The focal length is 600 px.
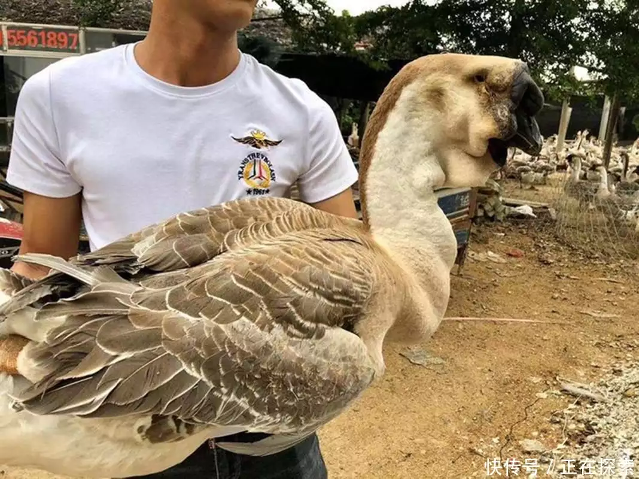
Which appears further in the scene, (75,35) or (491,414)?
(75,35)

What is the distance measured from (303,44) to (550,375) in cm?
487

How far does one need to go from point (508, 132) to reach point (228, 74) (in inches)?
27.7

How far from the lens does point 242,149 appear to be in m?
1.49

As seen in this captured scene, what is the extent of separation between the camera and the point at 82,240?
3314 mm

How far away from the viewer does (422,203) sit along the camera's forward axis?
1.38 metres

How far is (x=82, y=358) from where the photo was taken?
1.06 metres

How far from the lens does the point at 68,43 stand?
6.68 m

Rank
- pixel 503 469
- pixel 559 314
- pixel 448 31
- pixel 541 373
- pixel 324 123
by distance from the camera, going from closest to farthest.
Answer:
1. pixel 324 123
2. pixel 503 469
3. pixel 541 373
4. pixel 559 314
5. pixel 448 31

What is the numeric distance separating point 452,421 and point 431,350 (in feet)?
3.78

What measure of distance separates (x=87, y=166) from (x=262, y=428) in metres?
0.72

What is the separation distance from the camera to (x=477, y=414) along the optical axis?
4457 mm

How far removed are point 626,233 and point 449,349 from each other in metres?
4.76

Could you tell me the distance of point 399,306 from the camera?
1319 millimetres

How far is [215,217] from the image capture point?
134cm

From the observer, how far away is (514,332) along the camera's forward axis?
233 inches

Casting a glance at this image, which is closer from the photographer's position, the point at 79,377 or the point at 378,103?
the point at 79,377

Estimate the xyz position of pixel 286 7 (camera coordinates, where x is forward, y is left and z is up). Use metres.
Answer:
(7.35, 0.40, 2.85)

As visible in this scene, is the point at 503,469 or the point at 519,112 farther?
the point at 503,469

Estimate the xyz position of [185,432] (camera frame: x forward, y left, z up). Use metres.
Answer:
(1.15, 0.26, -0.37)

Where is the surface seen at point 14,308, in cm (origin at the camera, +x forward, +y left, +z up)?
(108, 55, -12)

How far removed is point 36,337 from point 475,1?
8712 mm

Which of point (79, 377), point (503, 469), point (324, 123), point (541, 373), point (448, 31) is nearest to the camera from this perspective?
point (79, 377)
